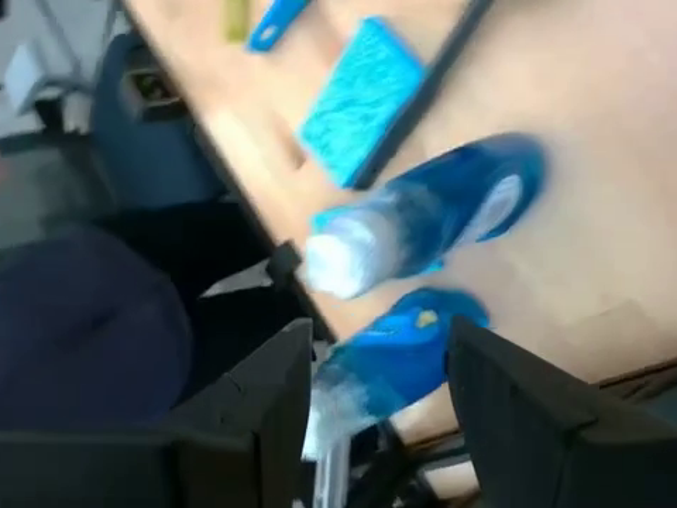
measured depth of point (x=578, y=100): 9.2 in
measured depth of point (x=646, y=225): 9.0 in
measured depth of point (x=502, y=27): 9.7 in
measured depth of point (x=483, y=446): 3.3 in
